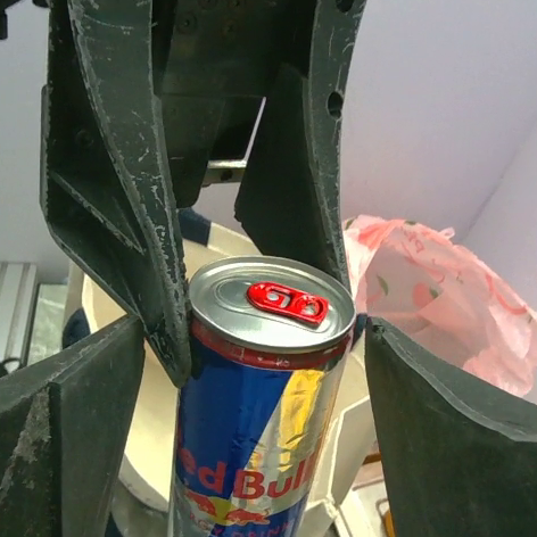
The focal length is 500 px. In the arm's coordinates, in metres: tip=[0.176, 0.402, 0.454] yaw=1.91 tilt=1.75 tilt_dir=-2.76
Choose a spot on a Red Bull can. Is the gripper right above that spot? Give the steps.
Red Bull can: at (274, 312)
Going straight down, the gripper lands at: (252, 327)
Gap right in the image: about 0.004 m
Gap up in the image: about -0.003 m
Image right, in the arm's axes = (cos(yaw), sin(yaw)) = (cos(1.91), sin(1.91)) = (-0.333, 0.943)
Image up, in the arm's axes = (-sin(yaw), cos(yaw)) = (-0.943, -0.333)
Move = gap right * image right + gap up * image up = 0.004 * (-0.333, 0.943) + (-0.003) * (-0.943, -0.333) = (0.001, 0.005) m
Target = tip + move = (0.176, 0.402) + (0.001, 0.005) = (0.177, 0.407) m
Length of the move = sqrt(0.001^2 + 0.005^2) = 0.005 m
Lined up (within 0.02 m)? 0.005 < 0.02, so yes
